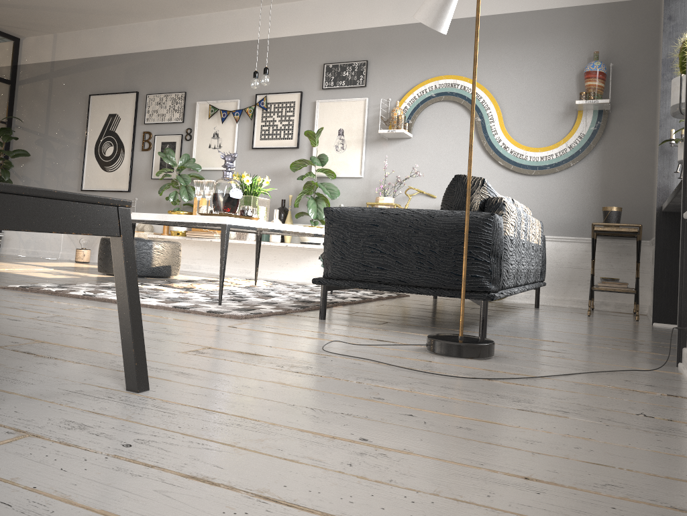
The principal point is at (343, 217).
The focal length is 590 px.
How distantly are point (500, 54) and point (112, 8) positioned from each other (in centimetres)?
452

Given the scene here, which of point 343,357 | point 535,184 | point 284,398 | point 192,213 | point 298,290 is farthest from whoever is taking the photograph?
point 192,213

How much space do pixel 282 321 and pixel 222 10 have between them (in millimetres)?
4974

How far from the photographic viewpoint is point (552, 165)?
516cm

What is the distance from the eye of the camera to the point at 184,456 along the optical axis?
102 centimetres

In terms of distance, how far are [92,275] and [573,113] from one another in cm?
442

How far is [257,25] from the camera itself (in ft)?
21.7

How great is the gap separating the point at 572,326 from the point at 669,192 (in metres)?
1.21

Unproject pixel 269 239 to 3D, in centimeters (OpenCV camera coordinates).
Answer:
(-77, 23, 615)

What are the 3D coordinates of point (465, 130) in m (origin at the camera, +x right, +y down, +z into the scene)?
(1.14, -0.81, 5.54)

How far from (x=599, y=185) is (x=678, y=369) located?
3.05 metres

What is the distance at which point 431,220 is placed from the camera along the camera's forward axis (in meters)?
2.81

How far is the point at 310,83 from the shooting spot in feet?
20.6

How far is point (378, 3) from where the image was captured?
6.01 m

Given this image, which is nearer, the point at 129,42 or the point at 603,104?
the point at 603,104

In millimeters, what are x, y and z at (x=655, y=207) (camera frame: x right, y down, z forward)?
(2496, -75, 4755)

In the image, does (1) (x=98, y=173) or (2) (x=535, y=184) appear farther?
(1) (x=98, y=173)

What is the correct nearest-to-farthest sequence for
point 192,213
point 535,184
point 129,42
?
point 535,184 → point 192,213 → point 129,42

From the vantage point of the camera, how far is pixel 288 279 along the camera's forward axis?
618 centimetres

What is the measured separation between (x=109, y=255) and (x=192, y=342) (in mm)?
3428

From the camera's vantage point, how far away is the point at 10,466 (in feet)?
3.05

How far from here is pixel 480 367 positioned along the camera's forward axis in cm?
201
